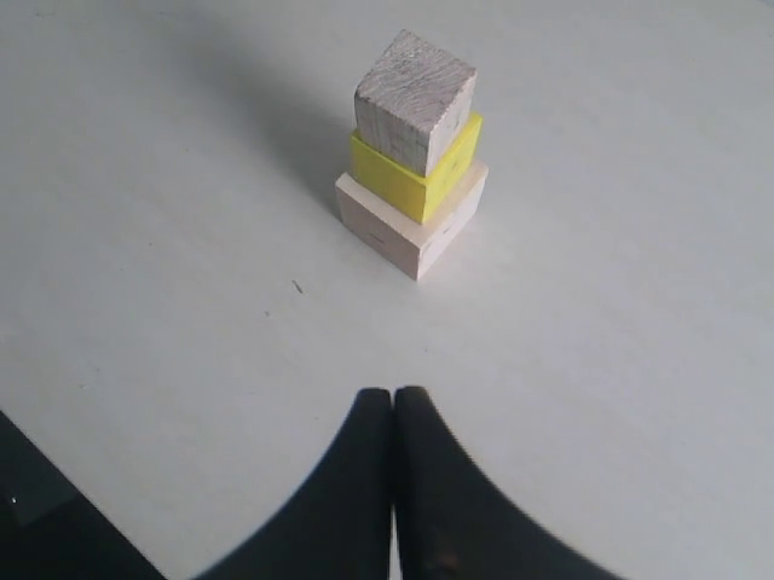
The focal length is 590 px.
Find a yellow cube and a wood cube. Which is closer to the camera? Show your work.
Yellow cube: pixel (415, 193), depth ~ 37.8 cm
Wood cube: pixel (415, 96), depth ~ 32.0 cm
Comparison: 32.0 < 37.8
Answer: wood cube
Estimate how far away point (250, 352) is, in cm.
47.3
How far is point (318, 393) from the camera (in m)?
0.46
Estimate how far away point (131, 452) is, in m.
0.45
